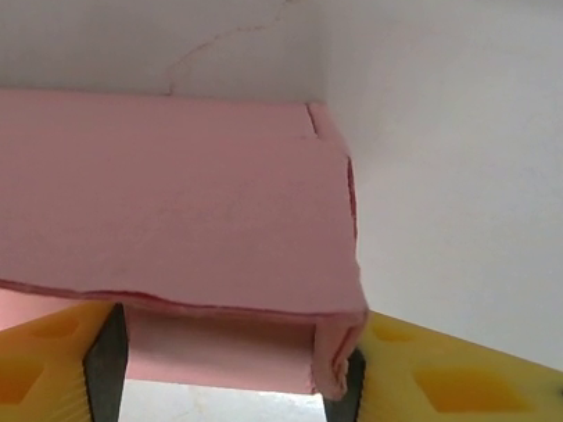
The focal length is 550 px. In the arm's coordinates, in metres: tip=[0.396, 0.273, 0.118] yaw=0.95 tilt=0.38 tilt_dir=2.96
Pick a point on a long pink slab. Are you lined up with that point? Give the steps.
Long pink slab: pixel (196, 207)
Where the gripper would land: (224, 329)
Error right in the image: about -0.006 m
Error up in the image: about 0.020 m
Image right, in the arm's axes = (cos(yaw), sin(yaw)) = (cos(0.95), sin(0.95)) = (0.582, 0.813)
Image up, in the arm's axes = (-sin(yaw), cos(yaw)) = (-0.813, 0.582)
Move = error right * image right + error up * image up = -0.006 * (0.582, 0.813) + 0.020 * (-0.813, 0.582) = (-0.020, 0.007) m
New position = tip + move = (0.396, 0.273) + (-0.020, 0.007) = (0.376, 0.280) m
Length of the move = sqrt((-0.020)^2 + 0.007^2) = 0.021 m
Lined up (within 0.02 m)? 0.021 >= 0.02, so no
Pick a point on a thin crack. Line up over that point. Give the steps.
Thin crack: pixel (178, 71)
Where the gripper would land: (224, 329)
Error right in the image: about -0.034 m
Error up in the image: about 0.044 m
Image right, in the arm's axes = (cos(yaw), sin(yaw)) = (cos(0.95), sin(0.95)) = (0.582, 0.813)
Image up, in the arm's axes = (-sin(yaw), cos(yaw)) = (-0.813, 0.582)
Move = error right * image right + error up * image up = -0.034 * (0.582, 0.813) + 0.044 * (-0.813, 0.582) = (-0.056, -0.002) m
New position = tip + move = (0.396, 0.273) + (-0.056, -0.002) = (0.340, 0.271) m
Length of the move = sqrt((-0.056)^2 + (-0.002)^2) = 0.056 m
Lined up before moving (within 0.02 m)? 0.056 >= 0.02, so no
